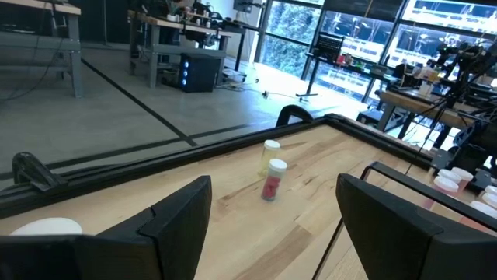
Operator: If the bottle at [278, 166] were nudged slightly rightward in the image, would it get farther sideways from the white cap at [444, 183]?
A. no
B. yes
Robot: A.
Operator: To tow the white cap at [444, 183] further from the centre of the photo, which side of it should the rope be tied to, right or left?
A. right
B. left
Robot: A.
